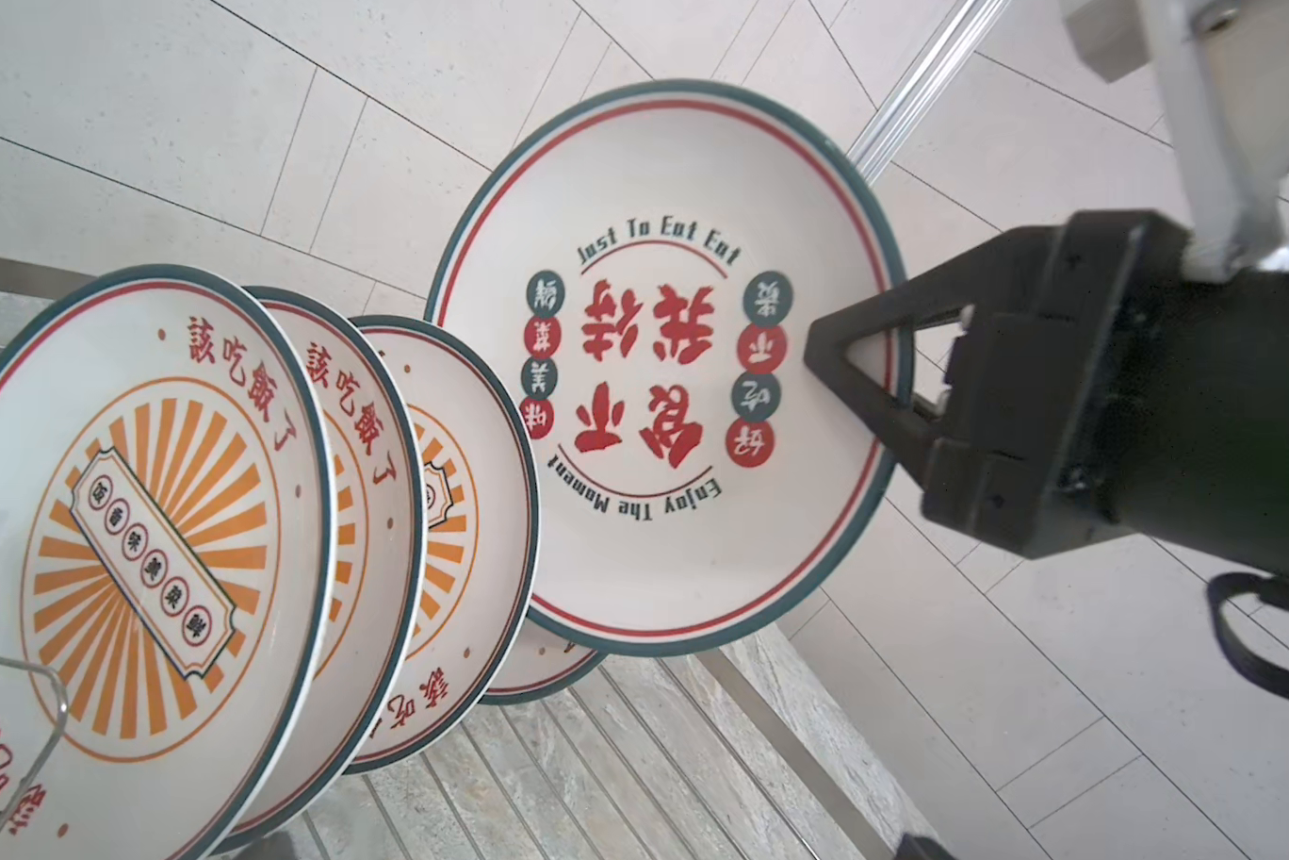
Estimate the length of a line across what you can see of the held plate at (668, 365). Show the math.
Real size: about 19.6 cm
Edge pixels: (600, 94), (776, 619)
Size in pixels = sqrt((776 - 600)^2 + (619 - 94)^2) = 554 px
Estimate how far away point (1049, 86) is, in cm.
65.5
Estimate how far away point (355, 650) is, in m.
0.193
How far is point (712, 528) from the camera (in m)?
0.247
